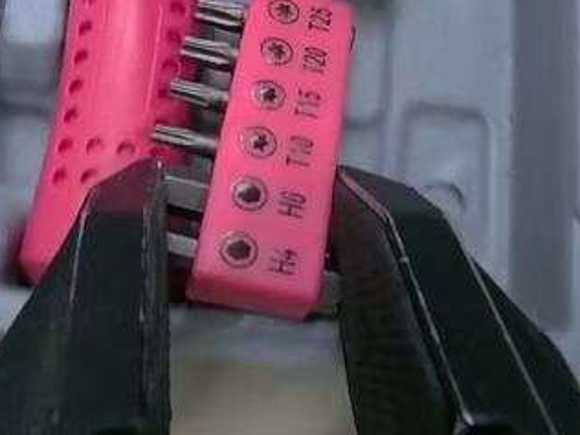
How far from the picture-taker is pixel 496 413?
2.44 inches

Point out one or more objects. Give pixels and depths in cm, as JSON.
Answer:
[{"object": "bit strip", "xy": [268, 145], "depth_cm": 9.8}]

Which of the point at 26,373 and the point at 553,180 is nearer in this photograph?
the point at 26,373

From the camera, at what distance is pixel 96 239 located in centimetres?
7.5

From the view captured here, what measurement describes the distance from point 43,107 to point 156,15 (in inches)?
1.05

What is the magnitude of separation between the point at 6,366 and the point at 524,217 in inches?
3.16

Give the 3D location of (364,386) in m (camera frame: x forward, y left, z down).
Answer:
(0.083, -0.008, 0.019)

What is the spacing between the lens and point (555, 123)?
107 mm

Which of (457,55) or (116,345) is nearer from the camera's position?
(116,345)

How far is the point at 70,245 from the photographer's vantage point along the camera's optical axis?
0.075 m

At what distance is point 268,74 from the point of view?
0.102 metres

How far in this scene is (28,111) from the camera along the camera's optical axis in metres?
0.114

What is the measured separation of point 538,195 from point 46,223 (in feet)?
0.236

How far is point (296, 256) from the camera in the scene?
93mm

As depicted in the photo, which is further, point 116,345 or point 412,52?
point 412,52

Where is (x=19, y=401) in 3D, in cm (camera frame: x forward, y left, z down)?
(6.1, 2.3, 1.6)

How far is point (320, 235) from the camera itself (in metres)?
0.094

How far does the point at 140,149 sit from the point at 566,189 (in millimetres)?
59
